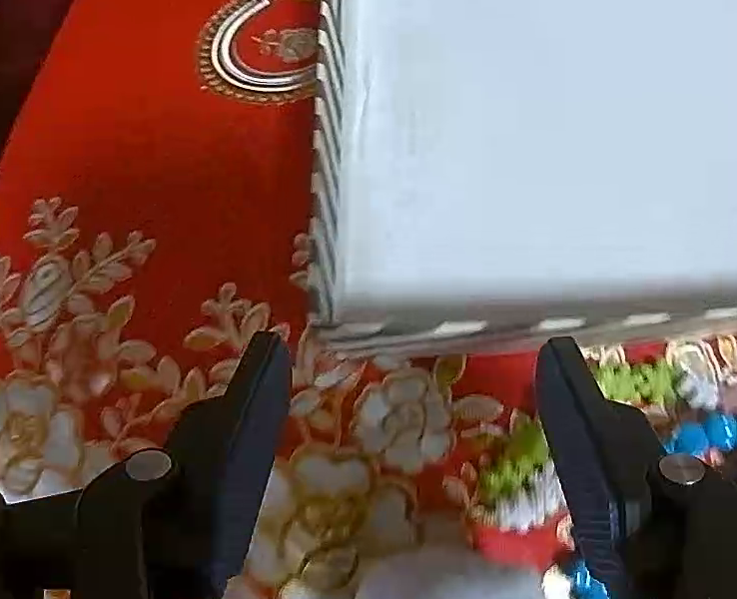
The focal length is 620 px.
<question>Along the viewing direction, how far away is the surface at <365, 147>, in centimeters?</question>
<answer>It's 19.0 cm away.</answer>
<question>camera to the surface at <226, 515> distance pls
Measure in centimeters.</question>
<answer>Its depth is about 8.1 cm.</answer>
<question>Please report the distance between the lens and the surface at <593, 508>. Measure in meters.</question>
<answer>Maybe 0.083 m.</answer>
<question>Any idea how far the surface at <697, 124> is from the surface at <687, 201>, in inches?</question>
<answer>Approximately 1.2 in.</answer>
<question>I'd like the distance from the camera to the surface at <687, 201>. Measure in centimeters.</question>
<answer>Depth: 17.2 cm.</answer>
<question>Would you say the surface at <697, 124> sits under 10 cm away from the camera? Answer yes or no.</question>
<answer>no</answer>
